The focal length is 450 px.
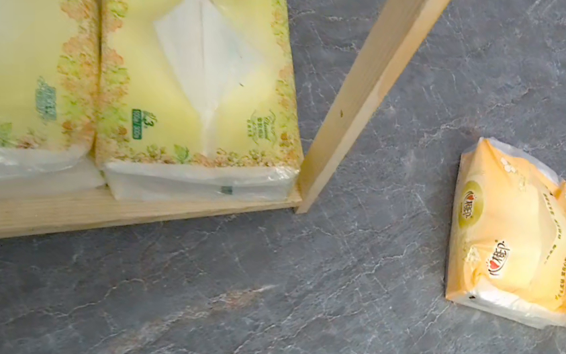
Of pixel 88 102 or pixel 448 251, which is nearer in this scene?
pixel 88 102

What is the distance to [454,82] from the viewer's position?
0.406 meters

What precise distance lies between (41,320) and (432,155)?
27.7 cm

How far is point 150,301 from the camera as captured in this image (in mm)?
293

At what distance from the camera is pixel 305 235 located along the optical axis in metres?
0.324

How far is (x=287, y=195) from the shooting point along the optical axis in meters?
0.292

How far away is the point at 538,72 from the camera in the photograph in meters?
0.438

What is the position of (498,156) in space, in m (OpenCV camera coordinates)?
(0.169, -0.017, 0.332)

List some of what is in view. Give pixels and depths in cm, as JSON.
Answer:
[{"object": "lemon-yellow packs", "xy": [195, 64], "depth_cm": 27.1}]

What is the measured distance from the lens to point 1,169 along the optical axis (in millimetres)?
249

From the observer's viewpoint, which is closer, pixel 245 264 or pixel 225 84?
pixel 225 84

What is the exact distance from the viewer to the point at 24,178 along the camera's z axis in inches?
10.04

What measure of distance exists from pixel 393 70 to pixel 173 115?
126 millimetres

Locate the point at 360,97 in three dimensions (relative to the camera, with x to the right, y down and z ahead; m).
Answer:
(0.036, -0.033, 0.208)

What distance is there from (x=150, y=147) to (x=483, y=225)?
21.7 centimetres

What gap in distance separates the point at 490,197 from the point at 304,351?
0.170 meters

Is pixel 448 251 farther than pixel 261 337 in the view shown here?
Yes

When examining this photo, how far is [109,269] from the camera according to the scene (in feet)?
0.972
